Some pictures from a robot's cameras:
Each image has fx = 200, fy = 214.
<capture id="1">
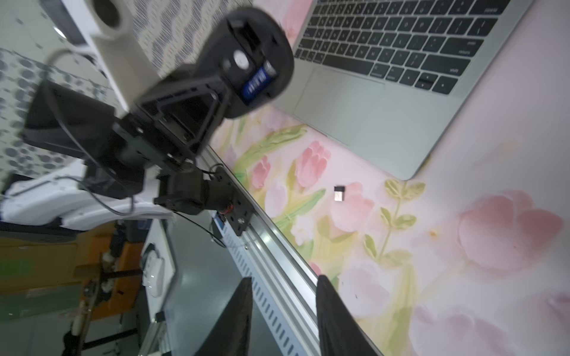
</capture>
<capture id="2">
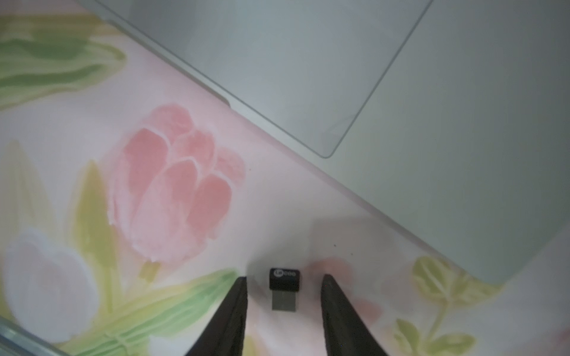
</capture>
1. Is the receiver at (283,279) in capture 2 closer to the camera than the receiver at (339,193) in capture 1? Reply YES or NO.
YES
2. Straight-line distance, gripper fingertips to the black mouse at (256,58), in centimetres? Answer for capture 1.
13.5
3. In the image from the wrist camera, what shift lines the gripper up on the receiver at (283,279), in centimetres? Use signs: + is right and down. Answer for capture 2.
[0.0, -0.4]
